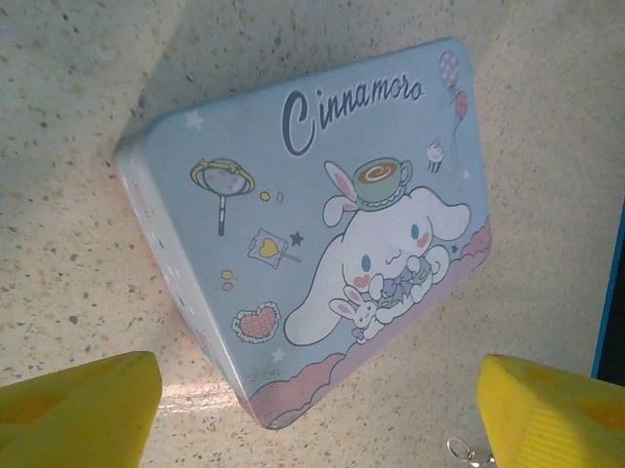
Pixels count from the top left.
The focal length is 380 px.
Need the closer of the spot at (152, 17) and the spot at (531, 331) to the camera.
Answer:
spot at (152, 17)
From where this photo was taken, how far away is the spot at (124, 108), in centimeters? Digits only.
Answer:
17.4
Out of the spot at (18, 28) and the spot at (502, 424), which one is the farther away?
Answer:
spot at (18, 28)
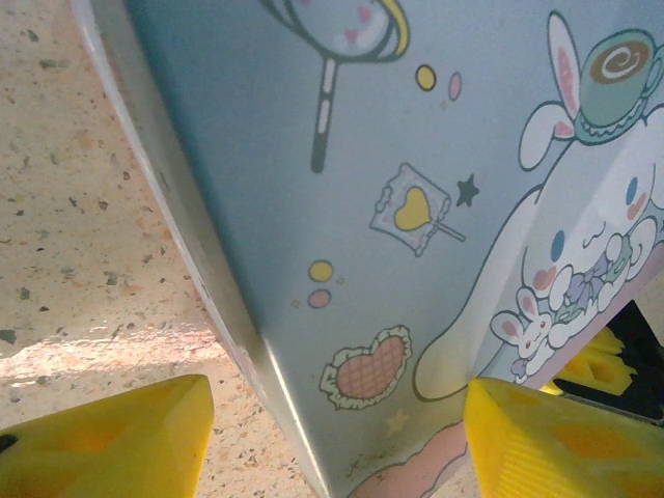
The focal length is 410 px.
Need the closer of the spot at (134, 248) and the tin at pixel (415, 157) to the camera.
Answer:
tin at pixel (415, 157)
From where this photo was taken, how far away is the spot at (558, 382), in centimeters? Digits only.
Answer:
14.4
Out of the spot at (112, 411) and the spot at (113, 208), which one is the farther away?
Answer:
spot at (113, 208)
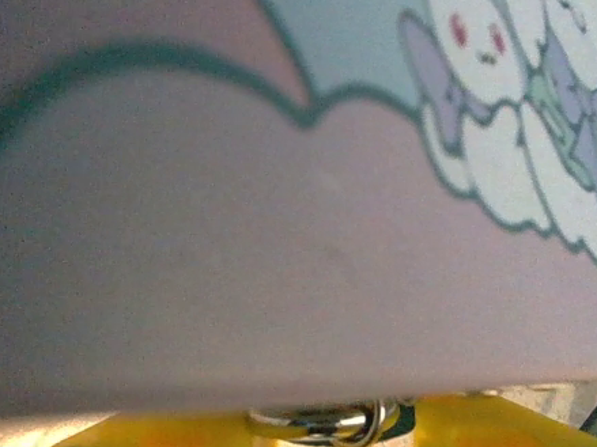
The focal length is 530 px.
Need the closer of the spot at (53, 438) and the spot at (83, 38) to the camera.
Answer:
spot at (83, 38)
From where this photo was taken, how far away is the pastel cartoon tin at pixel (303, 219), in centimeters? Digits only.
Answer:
5.1
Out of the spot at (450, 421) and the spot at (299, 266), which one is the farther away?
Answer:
spot at (450, 421)
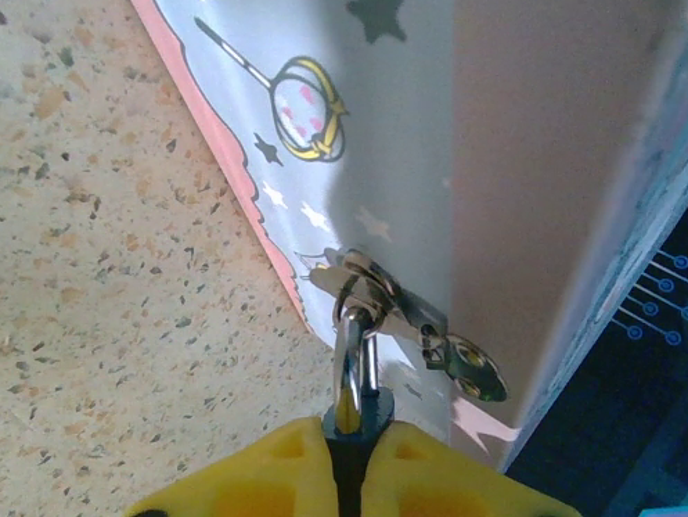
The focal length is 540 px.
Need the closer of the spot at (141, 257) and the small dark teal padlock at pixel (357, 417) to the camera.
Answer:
small dark teal padlock at pixel (357, 417)
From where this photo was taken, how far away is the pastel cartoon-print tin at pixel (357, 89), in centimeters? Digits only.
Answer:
6.2
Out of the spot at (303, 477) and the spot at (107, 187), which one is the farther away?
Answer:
spot at (107, 187)
